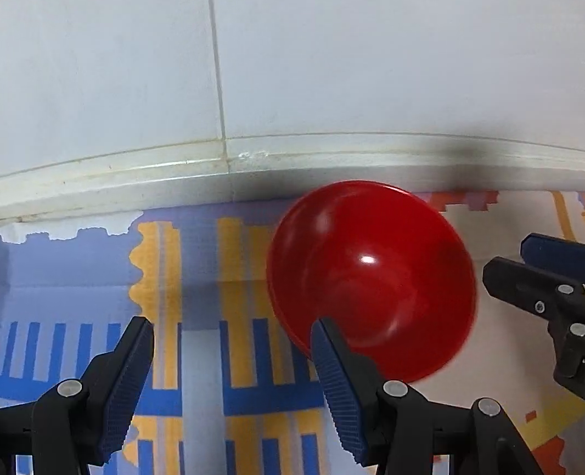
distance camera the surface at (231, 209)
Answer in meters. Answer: approximately 0.246 m
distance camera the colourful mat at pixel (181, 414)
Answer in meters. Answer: approximately 0.176 m
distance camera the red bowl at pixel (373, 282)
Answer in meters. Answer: approximately 0.219 m
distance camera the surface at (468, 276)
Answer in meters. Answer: approximately 0.177 m
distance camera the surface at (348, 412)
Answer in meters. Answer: approximately 0.080 m
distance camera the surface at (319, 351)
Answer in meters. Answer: approximately 0.111 m
